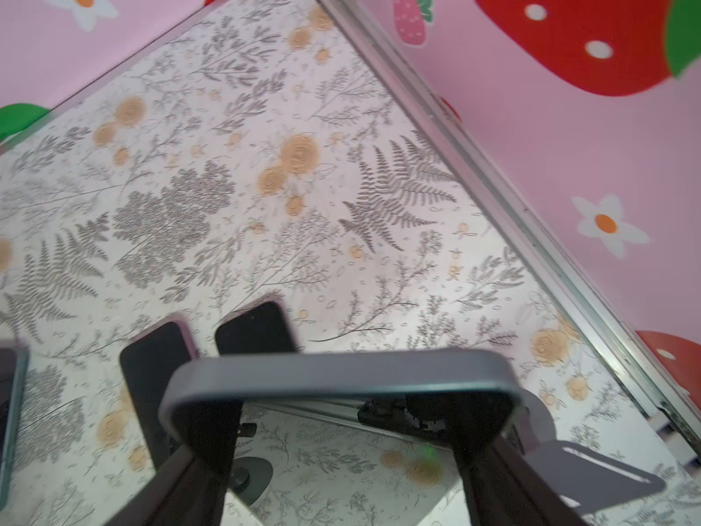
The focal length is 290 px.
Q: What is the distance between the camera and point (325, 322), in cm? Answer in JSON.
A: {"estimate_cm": 29.0}
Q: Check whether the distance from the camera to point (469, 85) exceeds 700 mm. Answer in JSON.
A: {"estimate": false}
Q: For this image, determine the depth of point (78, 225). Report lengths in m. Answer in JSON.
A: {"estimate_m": 0.332}
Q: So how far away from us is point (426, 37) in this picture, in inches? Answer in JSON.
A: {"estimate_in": 12.6}
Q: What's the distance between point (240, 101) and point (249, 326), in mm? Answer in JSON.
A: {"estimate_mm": 244}
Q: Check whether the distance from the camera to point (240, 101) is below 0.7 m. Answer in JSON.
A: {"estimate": true}
